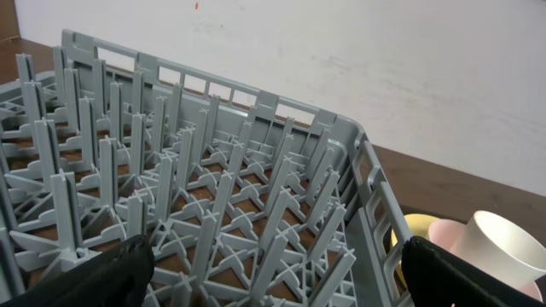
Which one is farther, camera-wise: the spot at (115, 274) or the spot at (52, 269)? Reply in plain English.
It's the spot at (52, 269).
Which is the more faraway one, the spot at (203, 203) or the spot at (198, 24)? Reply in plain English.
Looks like the spot at (198, 24).
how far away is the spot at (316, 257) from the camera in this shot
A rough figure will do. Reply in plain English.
I'd estimate 0.30 meters.
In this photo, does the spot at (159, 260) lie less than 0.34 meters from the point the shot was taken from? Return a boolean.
True
